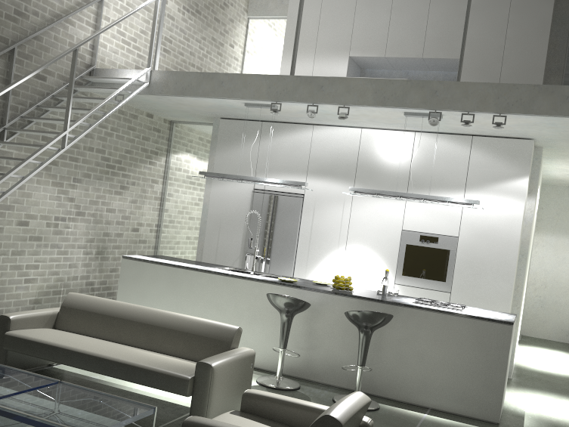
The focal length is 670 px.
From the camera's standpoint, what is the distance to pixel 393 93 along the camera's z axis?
7.30m

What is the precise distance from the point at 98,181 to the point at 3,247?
1883mm

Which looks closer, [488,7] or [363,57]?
[488,7]

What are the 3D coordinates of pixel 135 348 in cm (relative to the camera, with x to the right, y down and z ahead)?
(-128, 116, 568)

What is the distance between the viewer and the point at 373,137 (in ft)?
29.2

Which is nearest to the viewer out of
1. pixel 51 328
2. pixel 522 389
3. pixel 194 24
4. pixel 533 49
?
pixel 51 328

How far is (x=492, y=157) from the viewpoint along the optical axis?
8366mm

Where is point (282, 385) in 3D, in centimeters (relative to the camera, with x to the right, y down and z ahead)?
(-2, 169, 653)

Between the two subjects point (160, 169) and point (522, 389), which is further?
point (160, 169)

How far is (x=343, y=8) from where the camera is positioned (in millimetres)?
11373

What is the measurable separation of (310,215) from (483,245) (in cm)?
225

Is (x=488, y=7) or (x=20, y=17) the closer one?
(x=20, y=17)

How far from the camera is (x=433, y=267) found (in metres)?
8.52

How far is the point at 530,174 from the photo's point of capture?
855 centimetres

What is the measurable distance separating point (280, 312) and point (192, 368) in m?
1.66

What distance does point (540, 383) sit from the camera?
28.7ft

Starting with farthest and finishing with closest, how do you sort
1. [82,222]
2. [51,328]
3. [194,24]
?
[194,24]
[82,222]
[51,328]

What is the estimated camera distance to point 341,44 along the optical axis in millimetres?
11343

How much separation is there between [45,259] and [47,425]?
4.72 metres

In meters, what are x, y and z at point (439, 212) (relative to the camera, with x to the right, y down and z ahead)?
(1.94, -0.01, 8.54)

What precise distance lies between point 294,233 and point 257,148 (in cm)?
134

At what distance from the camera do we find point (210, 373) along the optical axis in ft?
16.0

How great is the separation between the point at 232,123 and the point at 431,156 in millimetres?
2846
